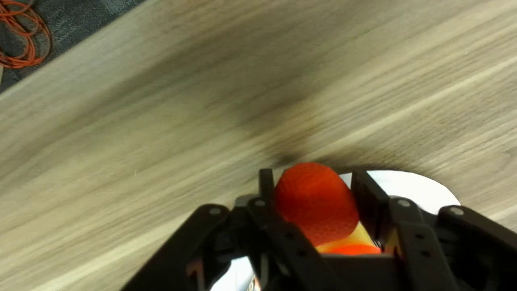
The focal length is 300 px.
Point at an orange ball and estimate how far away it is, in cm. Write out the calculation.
Position in the image: (312, 206)
Edge pixels: (284, 171), (351, 233)
Apparent size = √((351 - 284)² + (233 - 171)²) = 91 px
Real size ≈ 4.7 cm
Depth = focal length × real size / apparent size = 300 × 4.7 / 91 = 15.5 cm
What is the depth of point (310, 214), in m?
0.147
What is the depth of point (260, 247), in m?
0.106
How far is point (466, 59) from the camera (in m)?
0.181
